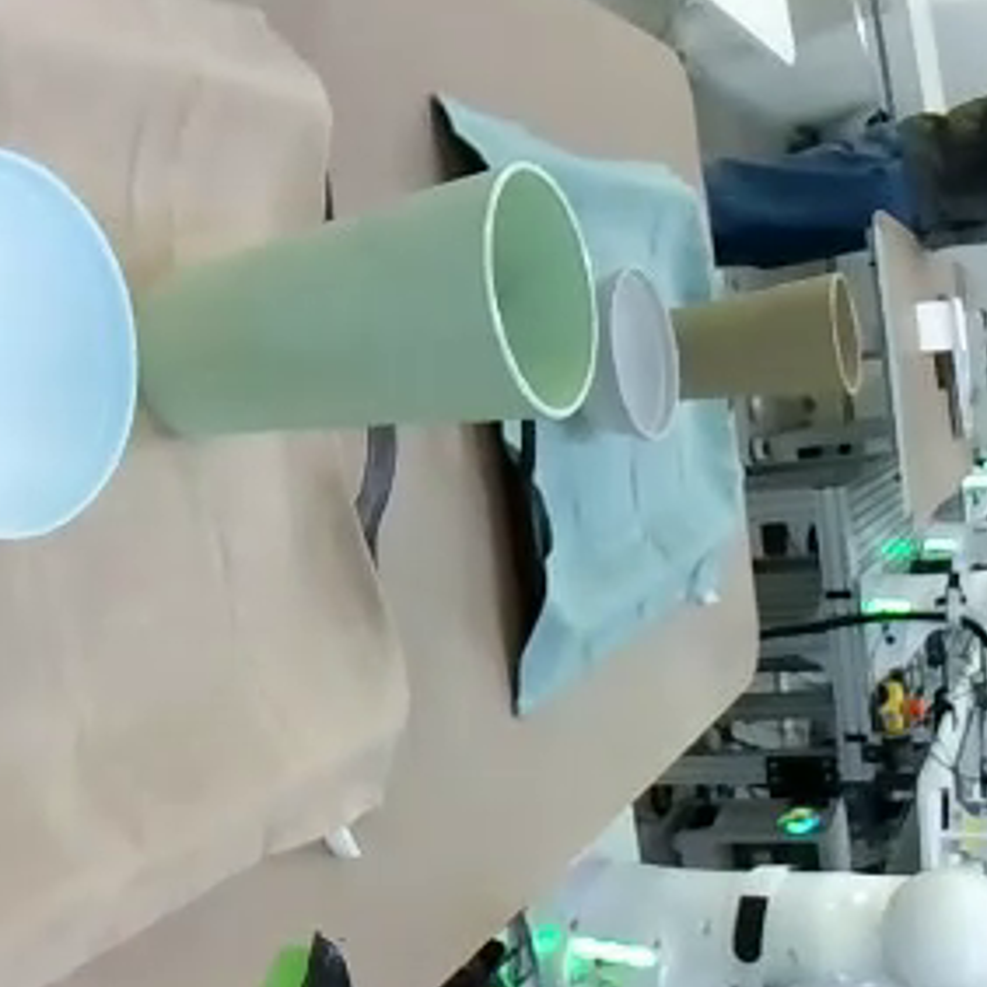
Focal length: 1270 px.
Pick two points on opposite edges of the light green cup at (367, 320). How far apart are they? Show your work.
Actual size ~ 7.2 cm
Edges: (362, 219), (372, 421)
Size in pixels = sqrt((372 - 362)**2 + (421 - 219)**2) = 202 px
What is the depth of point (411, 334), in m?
0.42
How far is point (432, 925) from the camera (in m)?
0.73
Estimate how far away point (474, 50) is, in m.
0.91
